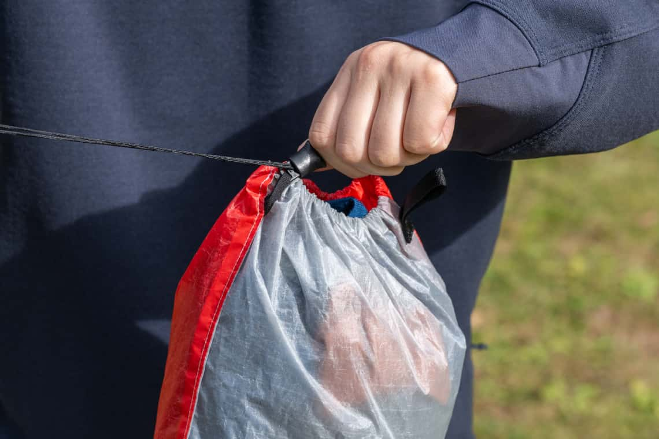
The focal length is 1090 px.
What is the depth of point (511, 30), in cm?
54.7
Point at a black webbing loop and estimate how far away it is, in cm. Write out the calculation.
Pixel: (420, 198)
Opposite edges: (403, 234), (441, 168)
Size in pixels = sqrt((441 - 403)^2 + (234 - 168)^2) = 76 px
Real size ≈ 4.1 cm
Depth = focal length * real size / size in pixels = 1090 * 4.1 / 76 = 58.8 cm
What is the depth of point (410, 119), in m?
0.529
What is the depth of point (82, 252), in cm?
64.5
